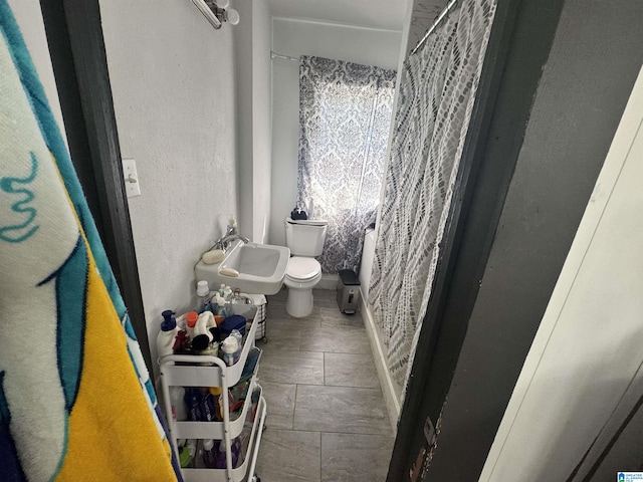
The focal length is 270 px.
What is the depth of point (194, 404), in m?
0.963
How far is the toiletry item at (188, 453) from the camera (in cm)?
104.9
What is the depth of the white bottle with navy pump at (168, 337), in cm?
88.3
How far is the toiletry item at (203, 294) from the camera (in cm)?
112.3
